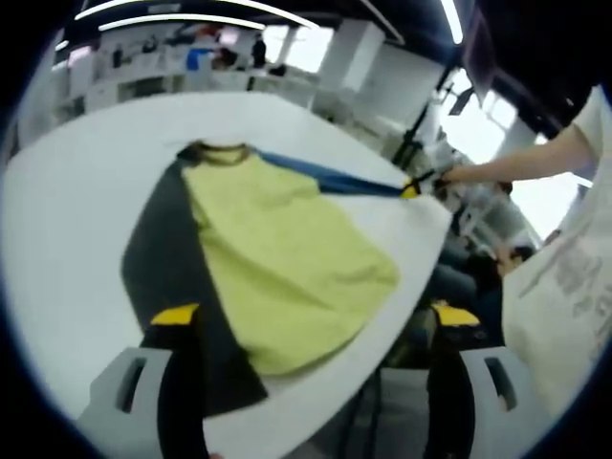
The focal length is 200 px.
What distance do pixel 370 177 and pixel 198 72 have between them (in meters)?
2.032

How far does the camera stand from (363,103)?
4548 millimetres

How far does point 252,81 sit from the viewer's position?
2.300 metres

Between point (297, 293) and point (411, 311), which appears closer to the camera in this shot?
point (297, 293)

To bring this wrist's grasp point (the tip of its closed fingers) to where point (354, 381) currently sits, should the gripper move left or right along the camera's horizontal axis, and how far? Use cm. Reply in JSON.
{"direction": "right", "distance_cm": 4.7}

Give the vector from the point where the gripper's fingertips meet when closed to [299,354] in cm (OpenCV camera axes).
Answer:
(-1.1, 7.5, 4.1)

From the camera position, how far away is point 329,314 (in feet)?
0.723

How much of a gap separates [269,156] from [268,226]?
0.705 ft

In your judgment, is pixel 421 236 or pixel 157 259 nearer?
pixel 157 259

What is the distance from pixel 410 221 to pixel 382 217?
9.7 cm

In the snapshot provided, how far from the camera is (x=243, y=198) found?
12.21 inches

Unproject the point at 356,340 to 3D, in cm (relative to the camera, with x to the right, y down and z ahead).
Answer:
(5.1, 14.2, 21.3)

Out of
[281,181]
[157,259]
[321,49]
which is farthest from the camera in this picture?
[321,49]

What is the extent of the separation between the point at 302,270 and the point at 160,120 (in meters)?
0.629

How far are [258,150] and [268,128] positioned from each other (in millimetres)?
201

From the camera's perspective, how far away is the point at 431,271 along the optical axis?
356mm

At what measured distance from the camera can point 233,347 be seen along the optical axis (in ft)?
0.501

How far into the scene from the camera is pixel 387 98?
4.102m

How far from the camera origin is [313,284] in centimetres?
24.3

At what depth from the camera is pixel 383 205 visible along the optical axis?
475 millimetres

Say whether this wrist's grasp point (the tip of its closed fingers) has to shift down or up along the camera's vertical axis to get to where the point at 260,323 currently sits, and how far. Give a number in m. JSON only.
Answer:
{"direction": "down", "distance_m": 0.051}

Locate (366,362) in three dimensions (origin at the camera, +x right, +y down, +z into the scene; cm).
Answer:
(6.2, 16.5, 19.3)

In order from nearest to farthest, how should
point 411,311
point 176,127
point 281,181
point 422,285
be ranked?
point 411,311
point 422,285
point 281,181
point 176,127

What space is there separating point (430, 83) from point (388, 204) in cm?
488.5

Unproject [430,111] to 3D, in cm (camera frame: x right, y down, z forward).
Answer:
(54.2, -52.1, 72.7)

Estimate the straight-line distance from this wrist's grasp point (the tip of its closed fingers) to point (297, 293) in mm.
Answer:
106
